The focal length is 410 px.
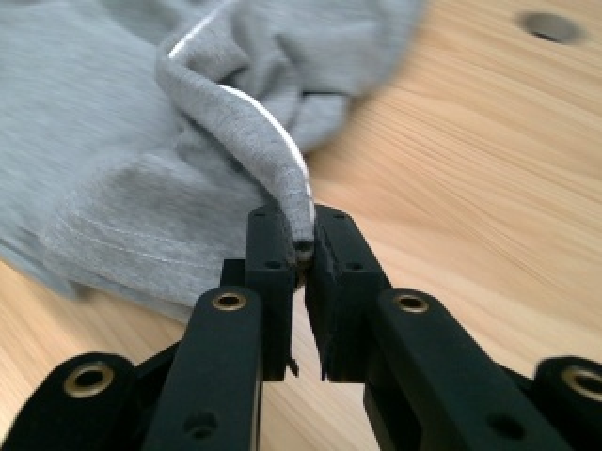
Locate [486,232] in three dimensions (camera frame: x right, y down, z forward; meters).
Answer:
(0.092, 0.003, 0.214)

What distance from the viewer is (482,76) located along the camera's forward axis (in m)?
0.295

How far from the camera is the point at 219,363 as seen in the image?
0.057m

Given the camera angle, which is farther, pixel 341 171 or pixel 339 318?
pixel 341 171

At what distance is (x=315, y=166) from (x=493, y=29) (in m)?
0.218

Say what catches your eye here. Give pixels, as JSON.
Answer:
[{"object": "garment", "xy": [241, 113]}]

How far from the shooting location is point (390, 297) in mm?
76

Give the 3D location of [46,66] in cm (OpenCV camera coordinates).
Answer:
(-16.5, -10.3, 24.8)

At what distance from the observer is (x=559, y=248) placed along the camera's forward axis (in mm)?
213

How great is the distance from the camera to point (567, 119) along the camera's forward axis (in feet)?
0.904

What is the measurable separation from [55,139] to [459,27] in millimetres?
306

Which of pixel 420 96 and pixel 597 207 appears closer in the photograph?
pixel 597 207

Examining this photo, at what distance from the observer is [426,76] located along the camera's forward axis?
11.35 inches

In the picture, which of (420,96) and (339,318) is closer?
(339,318)

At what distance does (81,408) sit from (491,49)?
1.154 feet

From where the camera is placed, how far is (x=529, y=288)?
197 mm

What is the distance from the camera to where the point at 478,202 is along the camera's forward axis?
0.225m

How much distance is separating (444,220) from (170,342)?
14.5 centimetres
